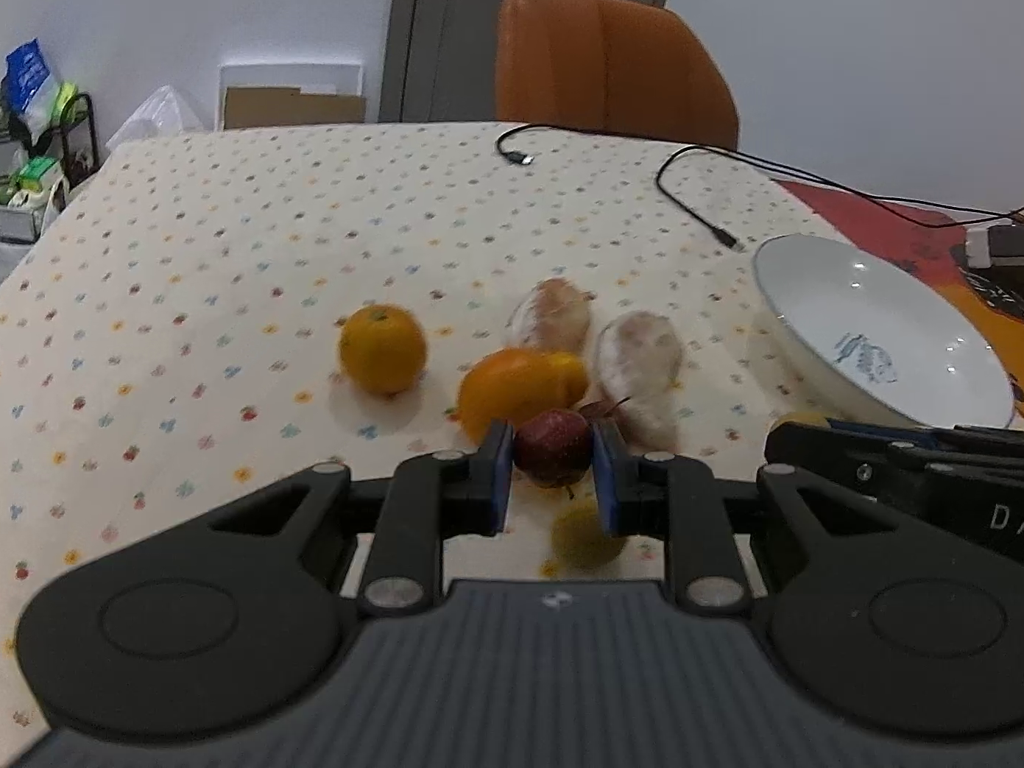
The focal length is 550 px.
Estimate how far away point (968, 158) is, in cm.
76.8
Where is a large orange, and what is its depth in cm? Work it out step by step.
Position in the image: (514, 389)
Edges: (457, 411), (559, 367)
Apparent size = sqrt((559 - 457)^2 + (411 - 367)^2) = 111 px
Physical size: about 4.3 cm
Distance = focal length * physical size / apparent size = 550 * 4.3 / 111 = 21.3 cm
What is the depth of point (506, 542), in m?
0.184
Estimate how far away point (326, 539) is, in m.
0.077
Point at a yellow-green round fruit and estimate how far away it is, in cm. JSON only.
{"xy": [586, 537], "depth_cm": 18.2}
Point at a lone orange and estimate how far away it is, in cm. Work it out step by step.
Position in the image: (382, 349)
Edges: (382, 304), (382, 398)
Apparent size = 398 - 304 = 94 px
Physical size: about 4.0 cm
Distance = focal length * physical size / apparent size = 550 * 4.0 / 94 = 23.4 cm
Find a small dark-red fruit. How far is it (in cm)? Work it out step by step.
Position in the image: (555, 445)
Edges: (553, 410), (553, 487)
Apparent size = 487 - 410 = 77 px
Physical size: about 2.0 cm
Distance = focal length * physical size / apparent size = 550 * 2.0 / 77 = 14.3 cm
